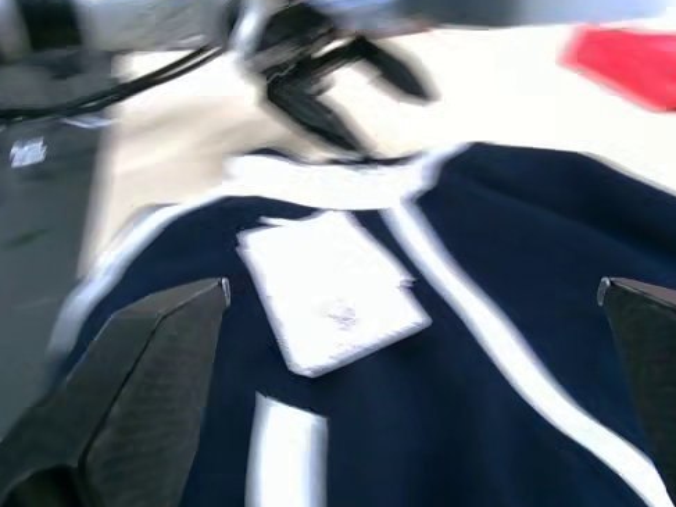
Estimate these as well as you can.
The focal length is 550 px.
**distance from camera to the paper tags located at x=329, y=293? [cm]**
25.4

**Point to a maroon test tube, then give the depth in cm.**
not in this picture

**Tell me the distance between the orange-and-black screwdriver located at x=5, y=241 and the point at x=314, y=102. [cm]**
not in frame

**I need to know which of the point at x=406, y=63 and the point at x=464, y=282 is farther from the camera.**
point at x=406, y=63

**What's the depth of the point at x=319, y=113 in this frame? [cm]**
34.6

